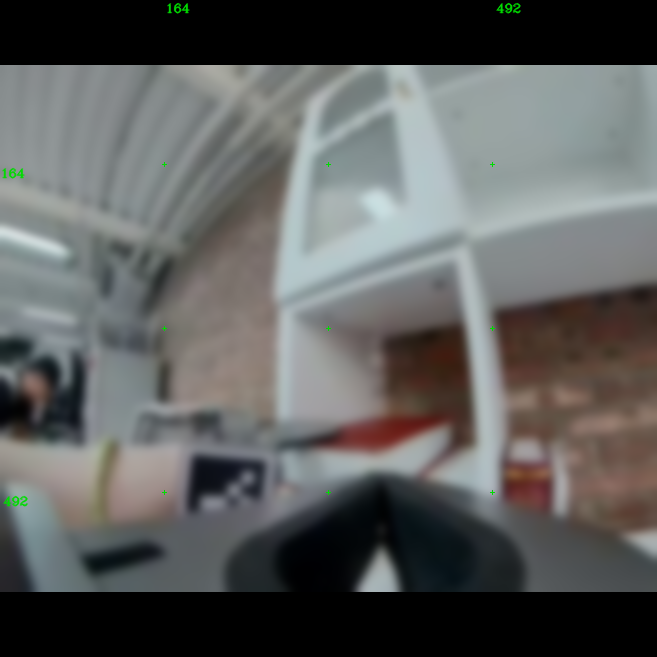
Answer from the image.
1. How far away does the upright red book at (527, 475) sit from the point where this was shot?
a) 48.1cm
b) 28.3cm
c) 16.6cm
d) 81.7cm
c
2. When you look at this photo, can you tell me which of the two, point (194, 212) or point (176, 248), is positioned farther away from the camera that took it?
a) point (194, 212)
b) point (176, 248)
b
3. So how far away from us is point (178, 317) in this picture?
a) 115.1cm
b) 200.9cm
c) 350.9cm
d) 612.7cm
b
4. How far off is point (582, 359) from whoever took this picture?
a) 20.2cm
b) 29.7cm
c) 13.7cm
b
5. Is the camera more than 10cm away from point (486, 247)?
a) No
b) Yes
b
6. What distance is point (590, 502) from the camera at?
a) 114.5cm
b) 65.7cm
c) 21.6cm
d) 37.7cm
c
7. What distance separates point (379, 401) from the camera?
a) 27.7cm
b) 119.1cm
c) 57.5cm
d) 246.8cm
c
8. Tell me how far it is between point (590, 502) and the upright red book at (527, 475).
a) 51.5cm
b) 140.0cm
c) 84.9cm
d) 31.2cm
d
